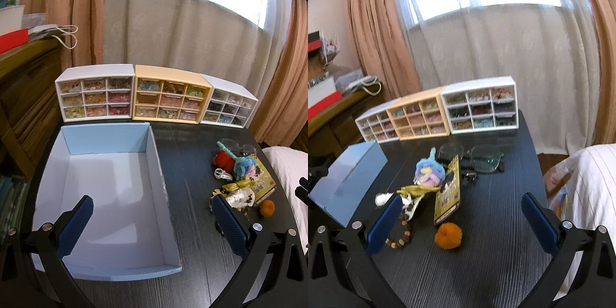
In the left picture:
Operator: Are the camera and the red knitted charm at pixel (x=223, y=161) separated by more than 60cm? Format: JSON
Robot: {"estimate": false}
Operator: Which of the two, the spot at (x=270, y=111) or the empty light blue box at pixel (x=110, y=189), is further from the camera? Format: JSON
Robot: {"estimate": "spot at (x=270, y=111)"}
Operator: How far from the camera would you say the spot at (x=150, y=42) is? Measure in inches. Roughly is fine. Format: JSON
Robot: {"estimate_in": 25}
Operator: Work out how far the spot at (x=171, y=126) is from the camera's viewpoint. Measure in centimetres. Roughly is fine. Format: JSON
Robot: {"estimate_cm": 36}
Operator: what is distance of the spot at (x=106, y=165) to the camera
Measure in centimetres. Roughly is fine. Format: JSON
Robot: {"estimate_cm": 25}
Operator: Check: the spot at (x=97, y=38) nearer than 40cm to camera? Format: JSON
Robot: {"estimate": false}
